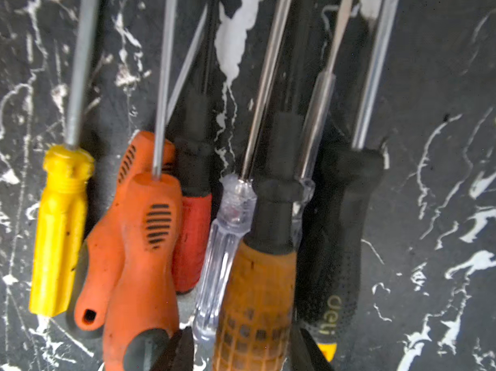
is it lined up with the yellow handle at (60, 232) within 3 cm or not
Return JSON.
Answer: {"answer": false}
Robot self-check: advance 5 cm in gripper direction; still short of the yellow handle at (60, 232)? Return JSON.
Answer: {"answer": false}
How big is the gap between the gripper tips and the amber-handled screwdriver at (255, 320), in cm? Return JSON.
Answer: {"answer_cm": 1.2}
